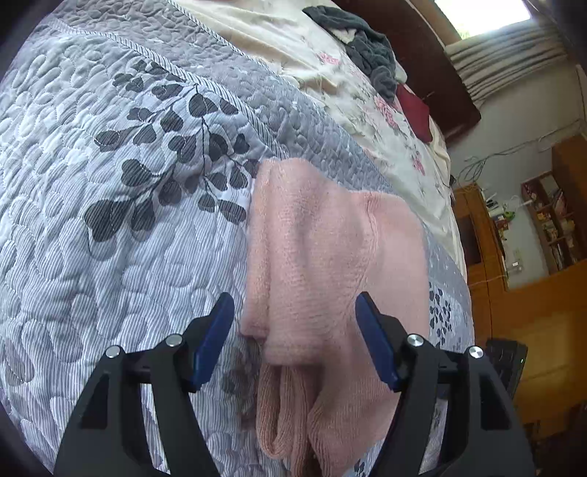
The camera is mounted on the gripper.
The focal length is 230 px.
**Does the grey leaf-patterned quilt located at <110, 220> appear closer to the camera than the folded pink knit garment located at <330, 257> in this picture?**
Yep.

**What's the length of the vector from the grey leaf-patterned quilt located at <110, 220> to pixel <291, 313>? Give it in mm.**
128

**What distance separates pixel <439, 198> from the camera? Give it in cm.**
78.4

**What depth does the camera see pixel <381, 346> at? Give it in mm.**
81

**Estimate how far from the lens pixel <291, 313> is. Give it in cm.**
14.1

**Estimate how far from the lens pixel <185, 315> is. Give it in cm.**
12.5

